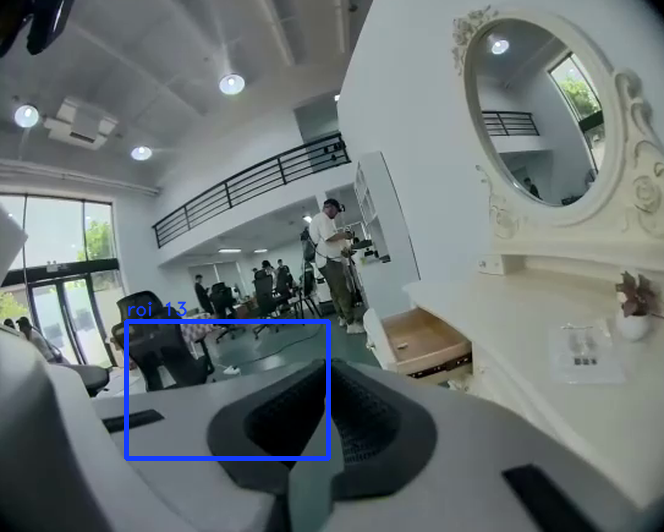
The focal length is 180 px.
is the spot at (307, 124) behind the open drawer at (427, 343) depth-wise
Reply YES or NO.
YES
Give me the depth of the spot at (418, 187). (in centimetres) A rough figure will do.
123cm
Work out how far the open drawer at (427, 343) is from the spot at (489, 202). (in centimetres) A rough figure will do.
60cm
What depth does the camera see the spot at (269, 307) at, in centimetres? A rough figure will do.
318cm
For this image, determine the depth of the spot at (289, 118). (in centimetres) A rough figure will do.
393cm
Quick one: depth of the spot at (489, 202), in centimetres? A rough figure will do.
59cm
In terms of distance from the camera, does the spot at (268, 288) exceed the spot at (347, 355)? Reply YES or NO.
YES
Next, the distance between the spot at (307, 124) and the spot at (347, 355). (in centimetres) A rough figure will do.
607cm
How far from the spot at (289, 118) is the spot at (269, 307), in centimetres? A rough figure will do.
463cm
